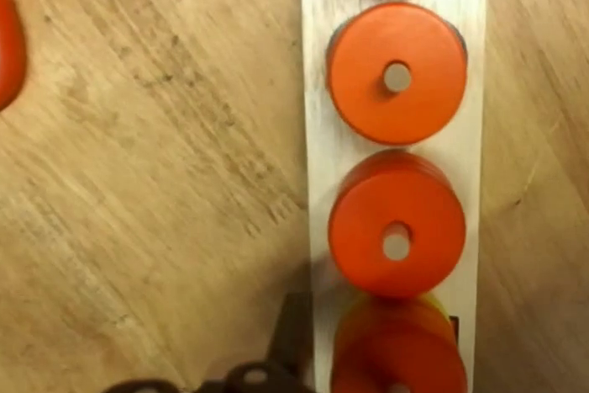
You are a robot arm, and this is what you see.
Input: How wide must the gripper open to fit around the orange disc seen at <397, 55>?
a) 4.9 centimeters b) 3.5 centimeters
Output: b
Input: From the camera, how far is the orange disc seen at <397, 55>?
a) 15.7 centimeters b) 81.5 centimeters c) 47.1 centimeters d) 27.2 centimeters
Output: a
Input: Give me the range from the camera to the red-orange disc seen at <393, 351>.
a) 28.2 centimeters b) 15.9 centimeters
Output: b
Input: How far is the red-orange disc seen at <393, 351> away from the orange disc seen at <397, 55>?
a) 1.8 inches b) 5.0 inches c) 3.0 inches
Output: c
